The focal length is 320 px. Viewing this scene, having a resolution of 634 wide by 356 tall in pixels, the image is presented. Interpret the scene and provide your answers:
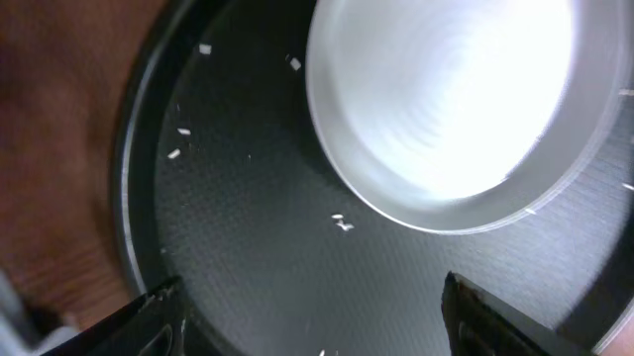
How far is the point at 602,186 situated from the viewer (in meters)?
0.23

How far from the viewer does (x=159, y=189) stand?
180mm

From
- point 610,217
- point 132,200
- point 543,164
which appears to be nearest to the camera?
point 132,200

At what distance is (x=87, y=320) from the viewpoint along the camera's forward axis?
19.5 cm

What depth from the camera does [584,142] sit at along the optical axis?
0.677 ft

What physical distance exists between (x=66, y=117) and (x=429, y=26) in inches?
8.01

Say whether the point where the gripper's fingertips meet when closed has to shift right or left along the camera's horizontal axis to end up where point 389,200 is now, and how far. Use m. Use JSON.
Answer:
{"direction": "right", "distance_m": 0.043}

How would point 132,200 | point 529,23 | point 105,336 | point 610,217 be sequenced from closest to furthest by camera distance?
point 105,336 < point 132,200 < point 529,23 < point 610,217

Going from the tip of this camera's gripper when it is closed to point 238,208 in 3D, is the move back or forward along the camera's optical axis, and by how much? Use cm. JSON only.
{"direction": "forward", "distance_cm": 9.6}

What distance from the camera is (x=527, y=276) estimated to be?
237 millimetres

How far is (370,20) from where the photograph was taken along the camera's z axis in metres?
0.17

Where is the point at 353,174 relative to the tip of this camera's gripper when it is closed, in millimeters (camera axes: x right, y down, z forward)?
(21, -36, 86)

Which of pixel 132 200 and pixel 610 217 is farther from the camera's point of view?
pixel 610 217

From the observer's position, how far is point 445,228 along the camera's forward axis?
19.9 centimetres

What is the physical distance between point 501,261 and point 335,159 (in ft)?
0.50

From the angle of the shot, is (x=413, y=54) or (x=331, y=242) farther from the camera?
(x=331, y=242)

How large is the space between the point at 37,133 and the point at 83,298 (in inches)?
3.89

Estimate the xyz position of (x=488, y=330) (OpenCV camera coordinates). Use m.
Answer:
(0.038, 0.034, 0.071)

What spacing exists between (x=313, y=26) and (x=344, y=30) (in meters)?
0.02

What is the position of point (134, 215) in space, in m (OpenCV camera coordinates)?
(-0.098, 0.020, 0.171)

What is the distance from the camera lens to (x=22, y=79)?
16.2 cm

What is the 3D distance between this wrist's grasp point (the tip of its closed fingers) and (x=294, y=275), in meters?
0.12

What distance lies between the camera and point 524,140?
0.684 feet

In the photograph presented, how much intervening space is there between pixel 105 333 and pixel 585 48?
0.892 ft

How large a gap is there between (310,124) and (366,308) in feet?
0.43

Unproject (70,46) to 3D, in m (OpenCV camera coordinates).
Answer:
(-0.126, -0.067, 0.162)
